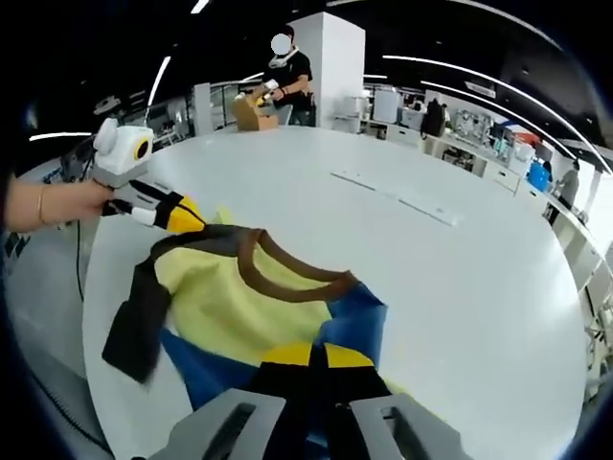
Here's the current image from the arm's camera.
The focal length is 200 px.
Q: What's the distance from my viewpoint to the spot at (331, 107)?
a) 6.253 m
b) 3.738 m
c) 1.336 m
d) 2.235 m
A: d
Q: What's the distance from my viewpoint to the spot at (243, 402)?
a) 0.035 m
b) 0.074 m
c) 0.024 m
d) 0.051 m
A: d
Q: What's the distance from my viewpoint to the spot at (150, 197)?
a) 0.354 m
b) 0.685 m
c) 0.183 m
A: c
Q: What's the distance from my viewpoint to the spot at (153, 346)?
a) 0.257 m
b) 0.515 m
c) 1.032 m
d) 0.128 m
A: d
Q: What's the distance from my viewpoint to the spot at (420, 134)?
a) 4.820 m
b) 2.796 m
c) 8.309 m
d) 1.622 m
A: d
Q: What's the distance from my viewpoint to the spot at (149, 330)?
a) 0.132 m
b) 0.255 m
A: a
